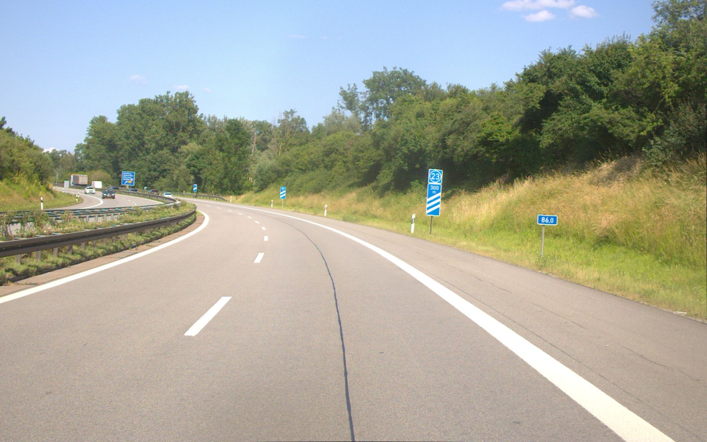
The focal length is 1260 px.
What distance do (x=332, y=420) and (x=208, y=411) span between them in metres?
1.01

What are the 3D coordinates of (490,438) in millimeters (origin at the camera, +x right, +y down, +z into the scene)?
(911, 1438, 8238)

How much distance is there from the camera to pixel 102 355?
1276 cm

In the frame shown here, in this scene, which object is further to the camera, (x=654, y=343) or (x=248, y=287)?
(x=248, y=287)

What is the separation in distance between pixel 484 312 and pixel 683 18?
29.2 m

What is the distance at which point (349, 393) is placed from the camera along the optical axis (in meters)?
10.2

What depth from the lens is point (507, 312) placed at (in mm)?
17550

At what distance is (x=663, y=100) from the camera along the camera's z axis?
156 ft

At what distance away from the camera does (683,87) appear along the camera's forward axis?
43.4 meters

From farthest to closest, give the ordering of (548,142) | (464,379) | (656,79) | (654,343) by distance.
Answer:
(548,142), (656,79), (654,343), (464,379)

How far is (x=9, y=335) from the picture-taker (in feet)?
48.2

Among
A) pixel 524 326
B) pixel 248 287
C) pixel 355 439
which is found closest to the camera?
pixel 355 439

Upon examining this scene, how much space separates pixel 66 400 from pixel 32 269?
53.8ft

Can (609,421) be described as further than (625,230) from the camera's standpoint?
No

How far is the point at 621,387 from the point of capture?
10.4m

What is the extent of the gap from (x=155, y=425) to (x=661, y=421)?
353cm

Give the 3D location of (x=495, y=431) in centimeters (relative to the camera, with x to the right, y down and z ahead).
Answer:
(96, 143, 844)

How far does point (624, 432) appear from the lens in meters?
8.43

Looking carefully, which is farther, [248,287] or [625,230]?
[625,230]

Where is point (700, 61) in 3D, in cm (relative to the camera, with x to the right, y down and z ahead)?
(1196, -528, 4316)

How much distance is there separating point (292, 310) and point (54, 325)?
3.57 m

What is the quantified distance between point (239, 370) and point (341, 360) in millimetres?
1196

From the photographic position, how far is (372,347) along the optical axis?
13.4 metres
